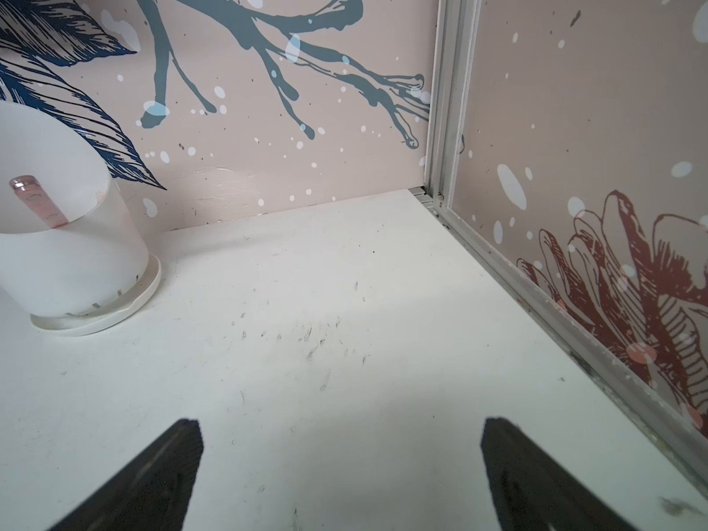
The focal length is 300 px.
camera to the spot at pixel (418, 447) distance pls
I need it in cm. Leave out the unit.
19.5
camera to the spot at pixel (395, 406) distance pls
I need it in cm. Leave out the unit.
21.5
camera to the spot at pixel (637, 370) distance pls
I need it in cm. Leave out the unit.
28.0
